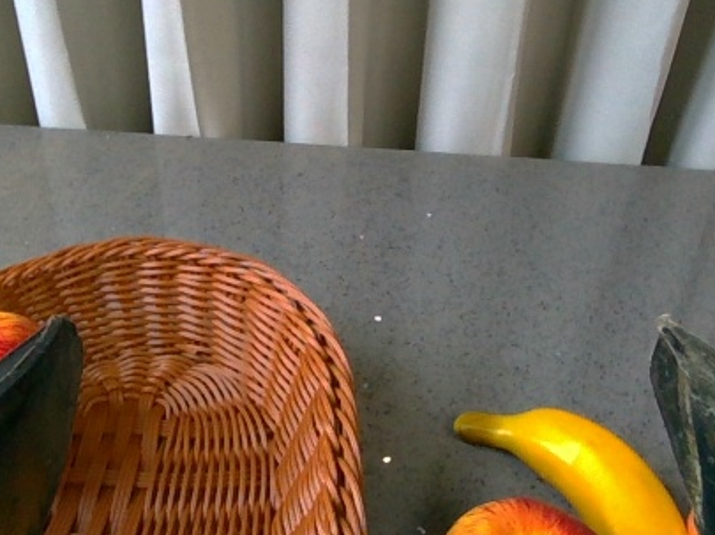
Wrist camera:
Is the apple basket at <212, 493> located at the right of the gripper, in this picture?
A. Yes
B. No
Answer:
B
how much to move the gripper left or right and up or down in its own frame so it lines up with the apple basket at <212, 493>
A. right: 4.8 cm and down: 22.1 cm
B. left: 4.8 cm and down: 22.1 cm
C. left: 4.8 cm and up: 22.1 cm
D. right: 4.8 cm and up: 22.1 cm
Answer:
B
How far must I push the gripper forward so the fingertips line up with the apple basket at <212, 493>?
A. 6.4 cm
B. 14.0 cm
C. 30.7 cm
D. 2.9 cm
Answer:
B
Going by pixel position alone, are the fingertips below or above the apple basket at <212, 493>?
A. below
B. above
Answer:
B
